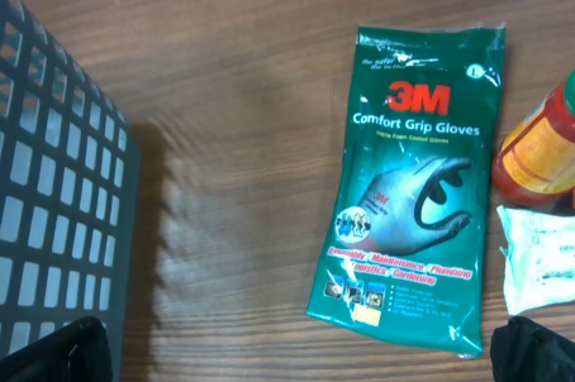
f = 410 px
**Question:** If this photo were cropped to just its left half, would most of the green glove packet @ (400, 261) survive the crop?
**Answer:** no

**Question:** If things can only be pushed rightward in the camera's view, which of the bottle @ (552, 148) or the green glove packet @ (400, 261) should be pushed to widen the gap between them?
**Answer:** the bottle

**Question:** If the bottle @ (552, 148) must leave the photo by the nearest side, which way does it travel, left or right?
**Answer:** right

